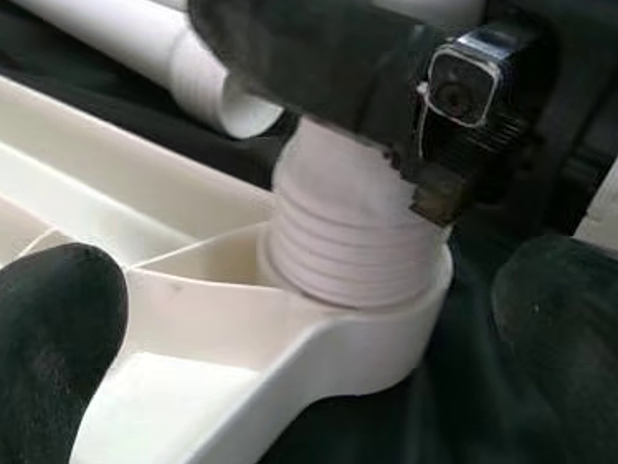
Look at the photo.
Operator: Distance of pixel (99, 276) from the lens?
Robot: Roughly 0.093 meters.
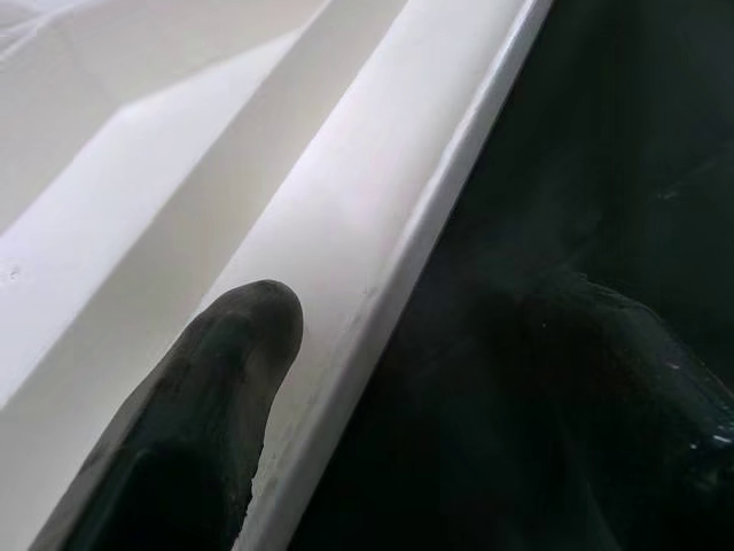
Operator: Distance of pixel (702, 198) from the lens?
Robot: Roughly 0.106 meters.
